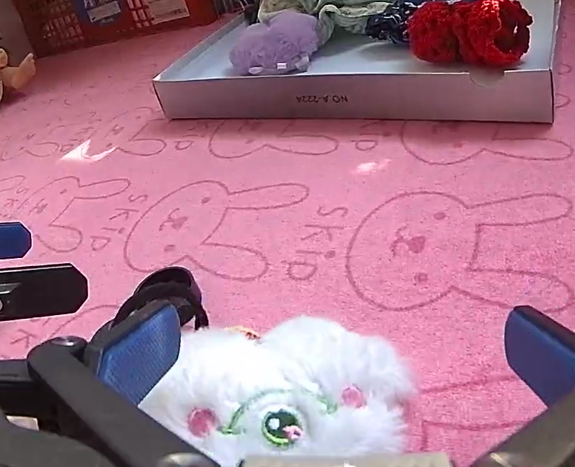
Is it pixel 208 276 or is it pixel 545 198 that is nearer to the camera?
pixel 545 198

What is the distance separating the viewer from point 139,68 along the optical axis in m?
0.585

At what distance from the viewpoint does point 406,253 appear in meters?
0.250

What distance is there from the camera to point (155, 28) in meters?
0.695

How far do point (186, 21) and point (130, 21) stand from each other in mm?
99

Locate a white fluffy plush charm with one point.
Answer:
(287, 394)

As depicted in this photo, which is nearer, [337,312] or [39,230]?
[337,312]

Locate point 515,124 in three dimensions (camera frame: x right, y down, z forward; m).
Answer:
(0.134, -0.063, 0.301)

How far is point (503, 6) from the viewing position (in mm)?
320

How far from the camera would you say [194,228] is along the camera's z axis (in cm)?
31.2

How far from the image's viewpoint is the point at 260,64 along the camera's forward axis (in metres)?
0.434

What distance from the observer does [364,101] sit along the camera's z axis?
339 millimetres

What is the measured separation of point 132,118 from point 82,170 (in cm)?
7.6

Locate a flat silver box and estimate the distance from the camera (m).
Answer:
(354, 101), 0.343 m

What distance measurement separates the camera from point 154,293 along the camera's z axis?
0.262 metres

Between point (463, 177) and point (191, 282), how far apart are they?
0.490 feet

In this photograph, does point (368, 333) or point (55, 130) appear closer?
point (368, 333)

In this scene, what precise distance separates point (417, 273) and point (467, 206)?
0.161ft

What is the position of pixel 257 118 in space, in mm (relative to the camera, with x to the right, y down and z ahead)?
(-22, -83, 396)
